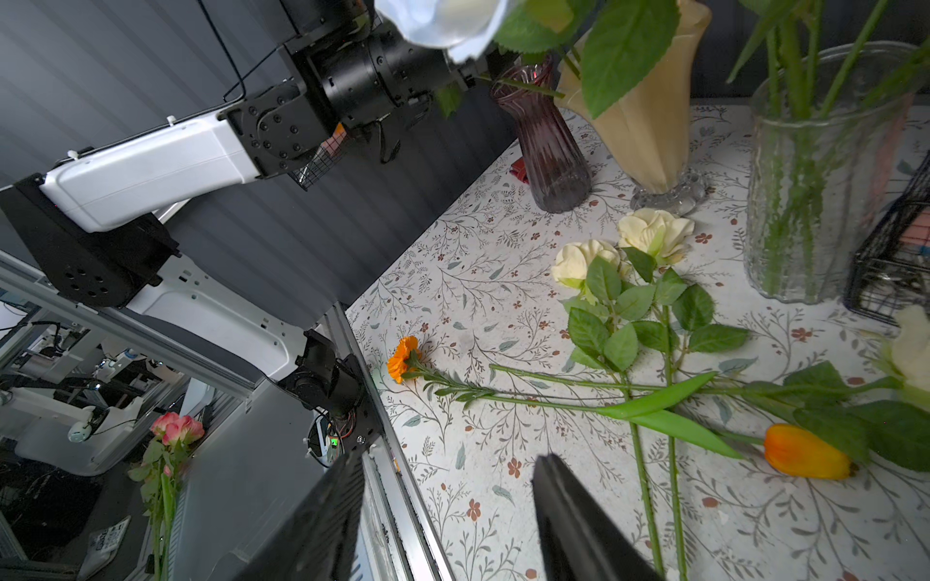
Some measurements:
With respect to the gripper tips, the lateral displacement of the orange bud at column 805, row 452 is 261 mm to the right.
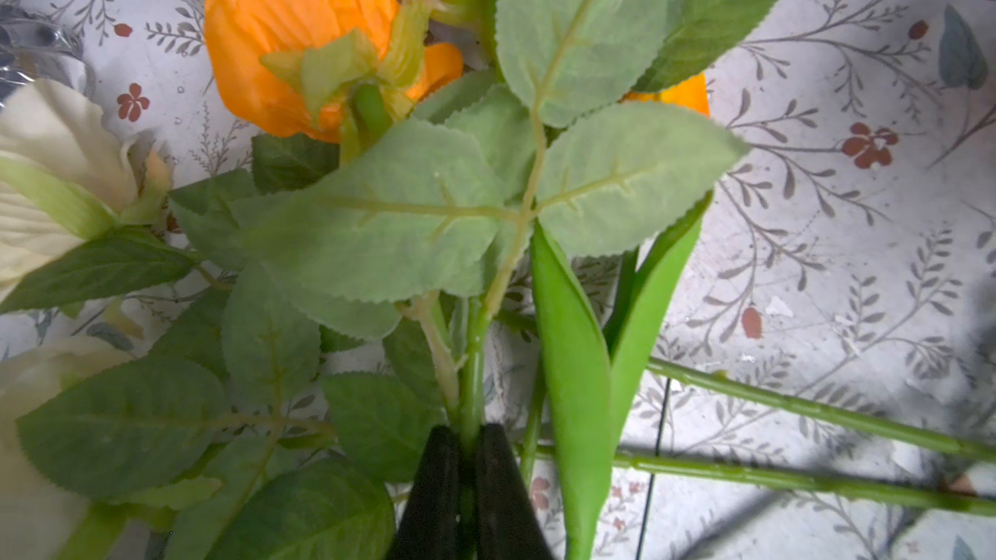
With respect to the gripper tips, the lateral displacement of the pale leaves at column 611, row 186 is 37 mm to the right.
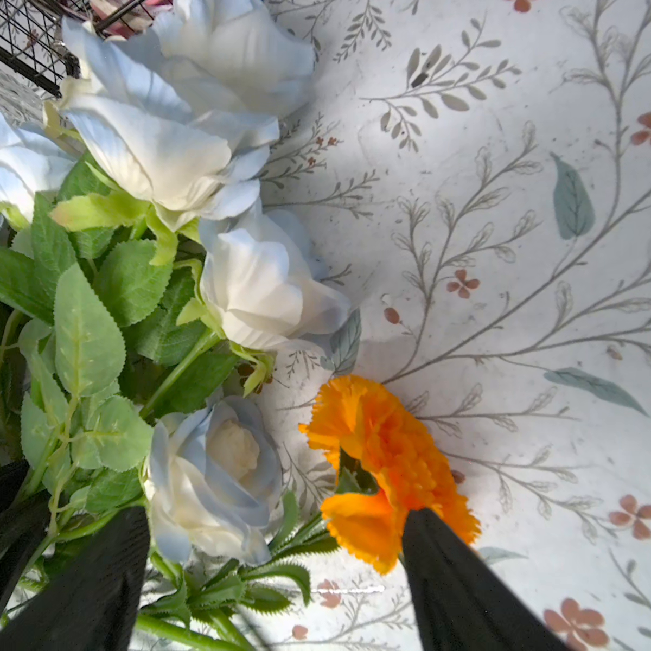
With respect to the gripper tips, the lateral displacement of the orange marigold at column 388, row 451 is 39 mm to the right.
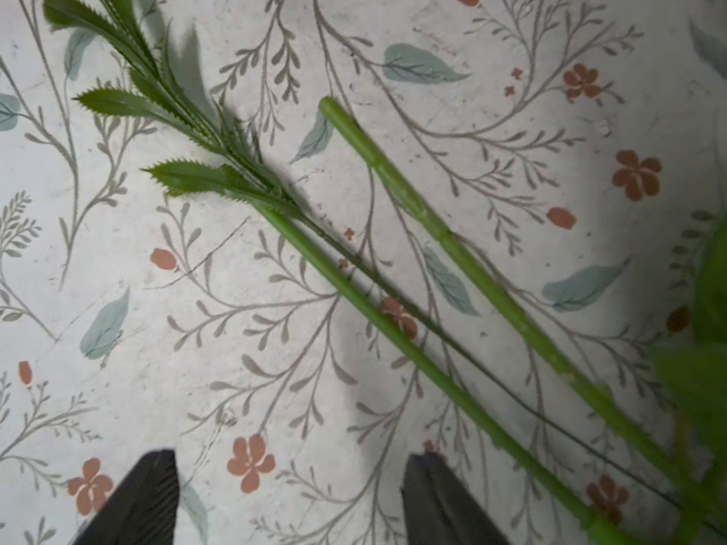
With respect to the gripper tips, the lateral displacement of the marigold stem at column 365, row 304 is 24 mm to the right.
